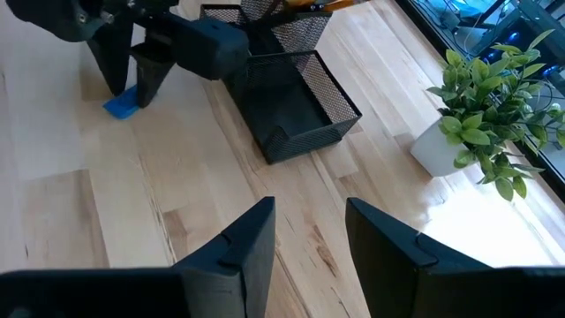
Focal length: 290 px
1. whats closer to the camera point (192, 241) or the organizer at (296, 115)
point (192, 241)
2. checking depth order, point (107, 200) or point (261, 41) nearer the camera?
point (107, 200)
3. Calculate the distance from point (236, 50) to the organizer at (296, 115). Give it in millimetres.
135
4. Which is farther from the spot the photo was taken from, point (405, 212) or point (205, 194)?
point (405, 212)
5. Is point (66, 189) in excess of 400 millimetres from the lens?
No.
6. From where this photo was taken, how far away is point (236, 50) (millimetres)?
233
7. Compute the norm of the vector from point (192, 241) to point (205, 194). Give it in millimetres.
44
